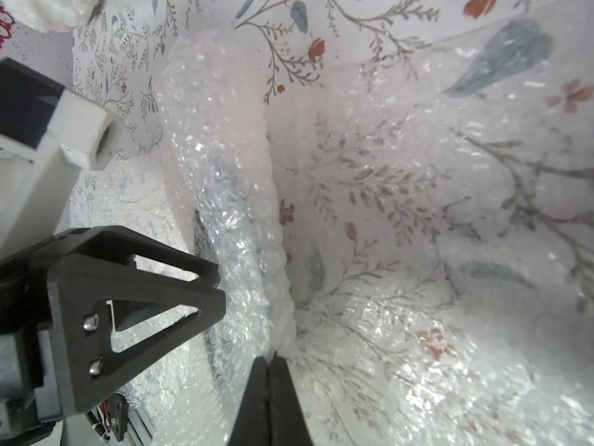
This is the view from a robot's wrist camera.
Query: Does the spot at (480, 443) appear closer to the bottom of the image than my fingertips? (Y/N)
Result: Y.
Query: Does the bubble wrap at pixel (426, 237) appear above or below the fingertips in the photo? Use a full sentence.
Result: The bubble wrap at pixel (426, 237) appears above the fingertips in the photo.
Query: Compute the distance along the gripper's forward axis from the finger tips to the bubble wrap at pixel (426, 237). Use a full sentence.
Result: Looking down the gripper's axis, the fingertips are behind the bubble wrap at pixel (426, 237) by 0.046 meters.
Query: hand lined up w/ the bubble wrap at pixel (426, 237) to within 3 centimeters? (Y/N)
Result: N
